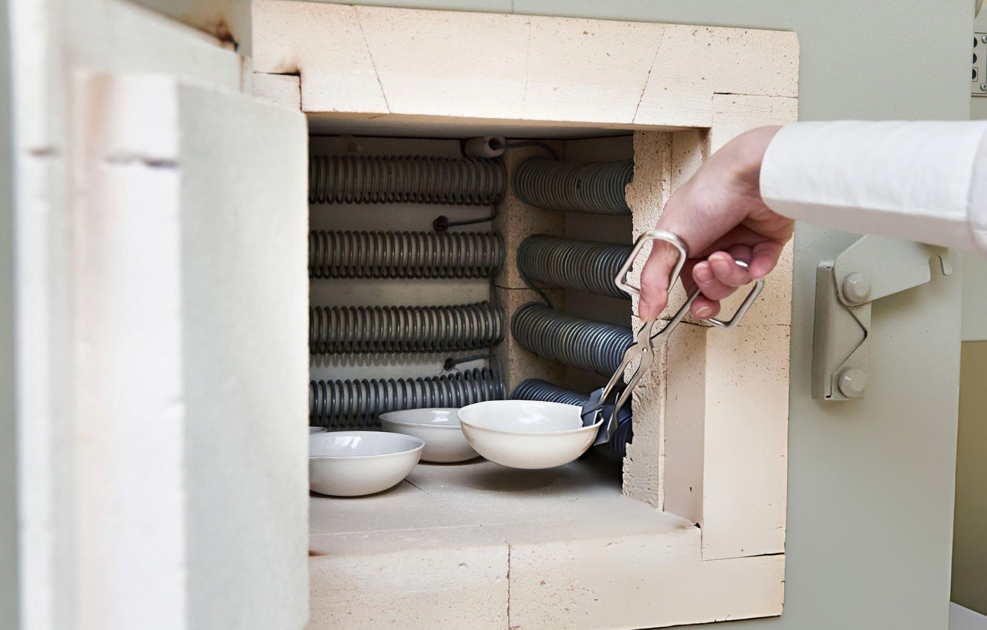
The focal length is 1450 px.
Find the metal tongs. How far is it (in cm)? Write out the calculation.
Location: (648, 337)
Edges: (593, 444), (688, 254)
Apparent size = sqrt((688 - 593)**2 + (444 - 254)**2) = 212 px
Physical size ~ 17.4 cm
Depth = focal length * physical size / apparent size = 1450 * 17.4 / 212 = 119.0 cm
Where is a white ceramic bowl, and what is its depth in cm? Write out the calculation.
Location: (526, 433)
Edges: (462, 425), (594, 438)
Apparent size = sqrt((594 - 462)**2 + (438 - 425)**2) = 133 px
Physical size ~ 11.3 cm
Depth = focal length * physical size / apparent size = 1450 * 11.3 / 133 = 123.2 cm
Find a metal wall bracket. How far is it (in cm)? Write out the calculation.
Location: (854, 307)
Edges: (812, 396), (899, 240)
Apparent size = sqrt((899 - 812)**2 + (396 - 240)**2) = 179 px
Physical size ~ 14.9 cm
Depth = focal length * physical size / apparent size = 1450 * 14.9 / 179 = 120.7 cm
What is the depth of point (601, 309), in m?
1.472
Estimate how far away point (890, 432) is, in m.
1.244
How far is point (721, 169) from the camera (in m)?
1.059
